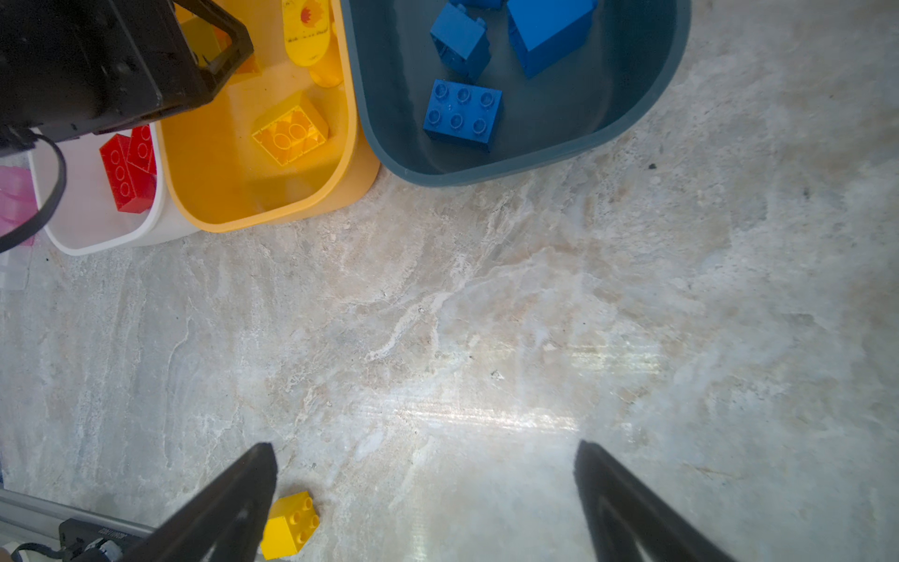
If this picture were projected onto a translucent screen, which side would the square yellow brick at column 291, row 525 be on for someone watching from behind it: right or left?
right
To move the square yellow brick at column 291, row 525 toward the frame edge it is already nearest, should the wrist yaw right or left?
right
